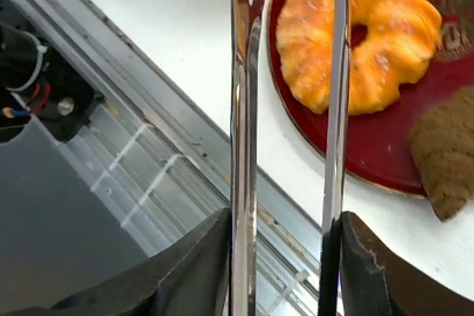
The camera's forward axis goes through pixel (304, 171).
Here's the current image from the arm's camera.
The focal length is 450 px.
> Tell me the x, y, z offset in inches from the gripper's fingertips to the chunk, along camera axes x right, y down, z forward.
(4.4, -1.4, 6.3)
